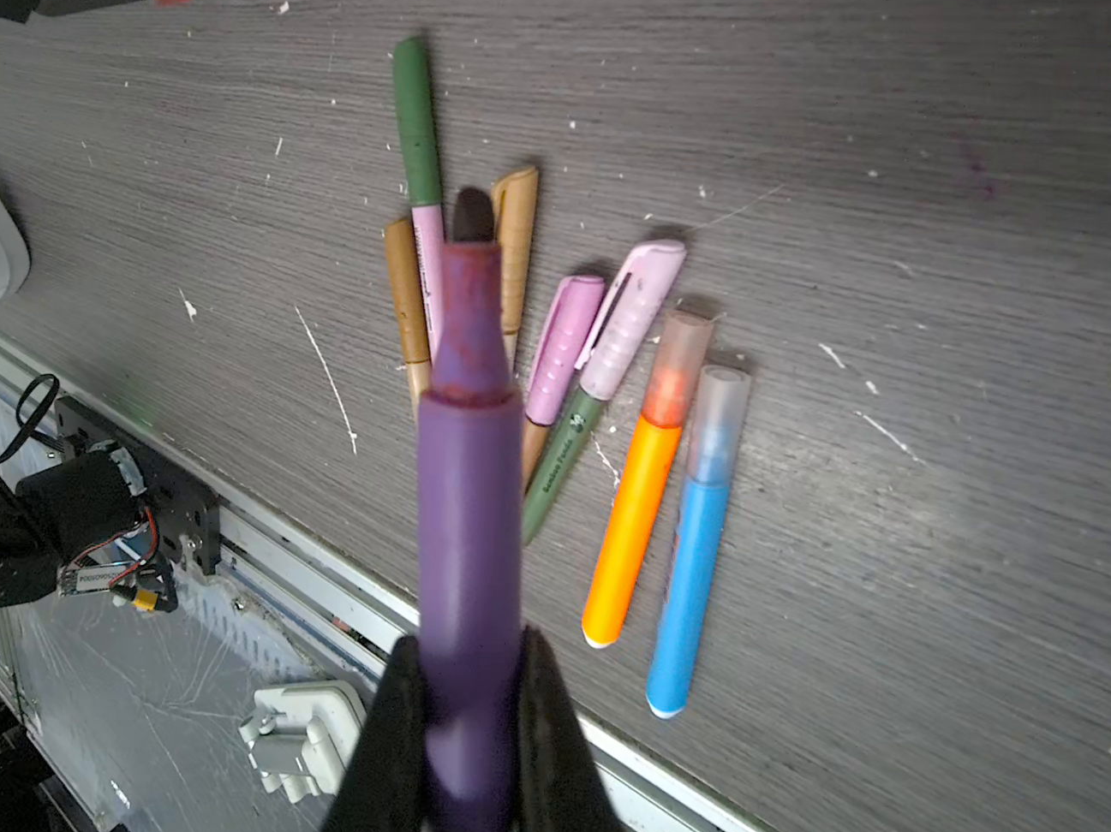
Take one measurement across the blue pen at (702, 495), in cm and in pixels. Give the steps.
Physical size ≈ 13.2 cm
Endpoints: (660, 717), (727, 368)
Apparent size = √((727 − 660)² + (717 − 368)²) = 355 px
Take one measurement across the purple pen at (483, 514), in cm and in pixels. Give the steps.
Physical size ≈ 1.3 cm
Endpoints: (418, 514), (520, 514)
Apparent size = 520 − 418 = 102 px
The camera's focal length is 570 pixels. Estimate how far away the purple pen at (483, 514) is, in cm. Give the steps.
Distance from the camera = focal length × physical size ÷ apparent size = 570 × 1.3 ÷ 102 = 7.3 cm
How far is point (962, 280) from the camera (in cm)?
15.5
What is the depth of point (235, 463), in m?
0.367
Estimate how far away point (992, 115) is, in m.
0.145
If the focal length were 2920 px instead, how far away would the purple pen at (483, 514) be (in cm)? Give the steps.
Distance from the camera = focal length × physical size ÷ apparent size = 2920 × 1.3 ÷ 102 = 37.2 cm
